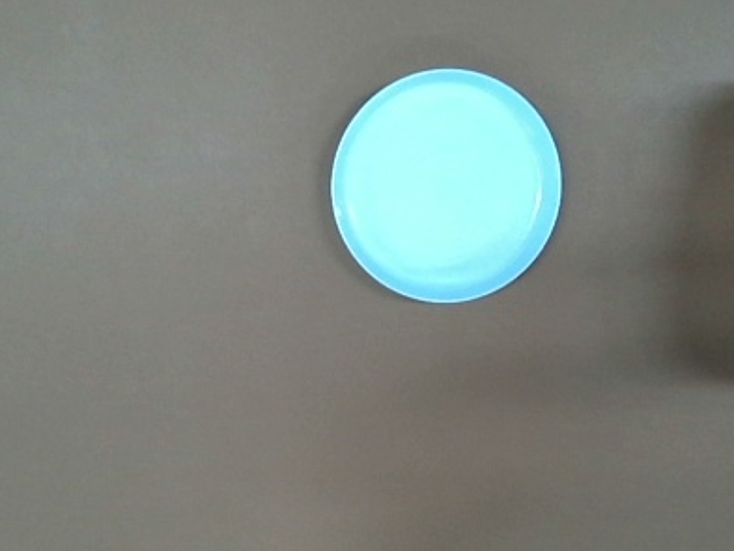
Query: What's the depth of the blue plate in this frame?
Result: 59.3 cm.
Query: Tell me the width of the blue plate in the real world.
Result: 18.6 cm.
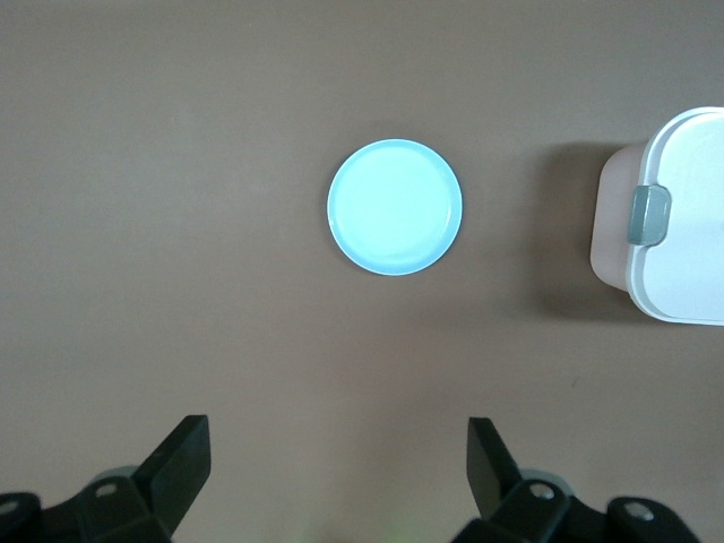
Query: What's the depth of the blue plate in this frame?
Result: 61.5 cm.
